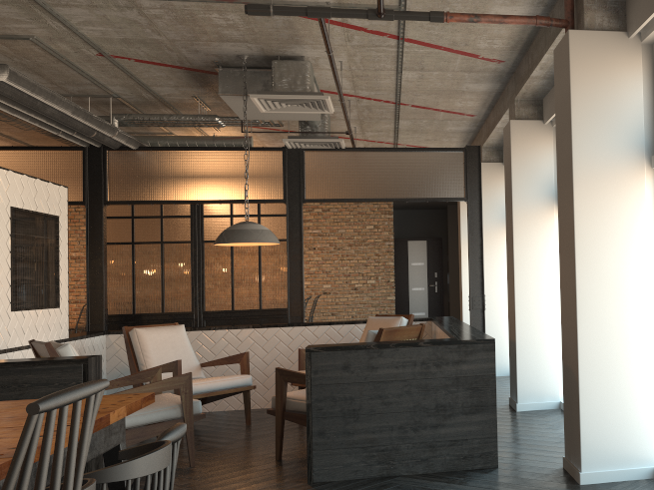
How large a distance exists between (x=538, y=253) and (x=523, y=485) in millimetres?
3114

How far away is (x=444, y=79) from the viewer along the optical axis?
25.7ft

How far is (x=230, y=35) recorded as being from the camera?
6735 mm

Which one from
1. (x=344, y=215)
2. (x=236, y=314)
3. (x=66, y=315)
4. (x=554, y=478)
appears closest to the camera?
(x=554, y=478)

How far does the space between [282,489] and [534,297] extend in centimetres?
317

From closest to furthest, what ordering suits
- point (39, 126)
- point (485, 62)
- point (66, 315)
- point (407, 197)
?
point (485, 62), point (66, 315), point (39, 126), point (407, 197)

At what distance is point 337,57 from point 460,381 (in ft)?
10.5

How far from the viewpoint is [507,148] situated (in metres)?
7.69

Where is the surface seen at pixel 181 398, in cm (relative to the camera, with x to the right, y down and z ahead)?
(-93, 104, 617)

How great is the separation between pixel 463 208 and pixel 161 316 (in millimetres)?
4776

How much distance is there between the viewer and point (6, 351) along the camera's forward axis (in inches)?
268

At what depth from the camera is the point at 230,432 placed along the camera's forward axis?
24.5 ft

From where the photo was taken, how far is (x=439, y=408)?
5.27m

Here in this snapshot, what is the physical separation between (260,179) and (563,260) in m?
5.20

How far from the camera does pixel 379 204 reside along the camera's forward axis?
47.1ft

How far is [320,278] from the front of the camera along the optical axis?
47.1ft

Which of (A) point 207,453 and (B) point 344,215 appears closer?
(A) point 207,453

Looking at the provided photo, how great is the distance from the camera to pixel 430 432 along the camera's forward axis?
17.3 ft

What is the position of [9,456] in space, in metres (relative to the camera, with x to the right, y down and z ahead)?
(-0.78, 0.55, 2.48)

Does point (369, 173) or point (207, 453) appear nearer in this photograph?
point (207, 453)

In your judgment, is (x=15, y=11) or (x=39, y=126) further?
(x=39, y=126)

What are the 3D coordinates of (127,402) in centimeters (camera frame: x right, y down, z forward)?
(-71, 59, 347)

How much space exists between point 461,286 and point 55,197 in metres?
6.81
